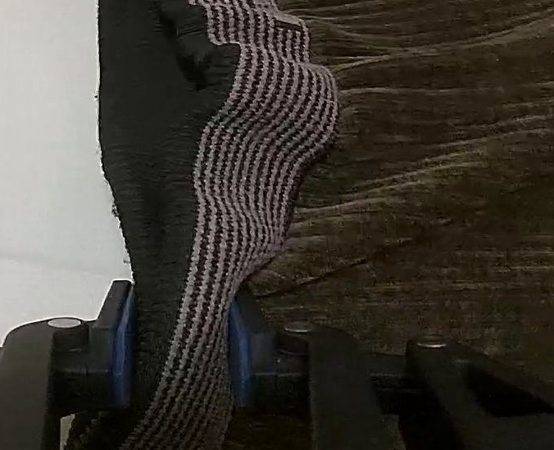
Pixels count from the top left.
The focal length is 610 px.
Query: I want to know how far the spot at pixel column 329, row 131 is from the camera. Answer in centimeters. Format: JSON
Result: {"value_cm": 15.8}
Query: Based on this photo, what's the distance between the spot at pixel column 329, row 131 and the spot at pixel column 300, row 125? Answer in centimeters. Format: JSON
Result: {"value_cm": 0.9}
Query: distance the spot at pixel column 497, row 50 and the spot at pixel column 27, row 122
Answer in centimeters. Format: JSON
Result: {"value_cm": 16.4}
